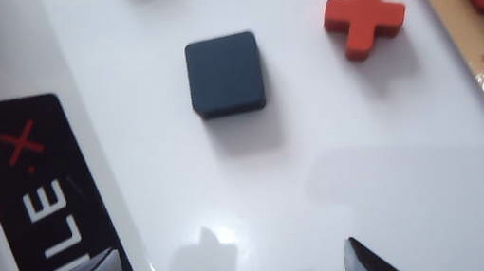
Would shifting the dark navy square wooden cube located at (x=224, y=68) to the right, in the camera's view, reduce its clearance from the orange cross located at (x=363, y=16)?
yes

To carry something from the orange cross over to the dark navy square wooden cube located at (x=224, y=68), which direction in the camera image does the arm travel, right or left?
left

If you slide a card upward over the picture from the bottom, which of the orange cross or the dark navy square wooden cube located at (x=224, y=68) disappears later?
the orange cross

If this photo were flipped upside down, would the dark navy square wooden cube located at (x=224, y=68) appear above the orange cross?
yes

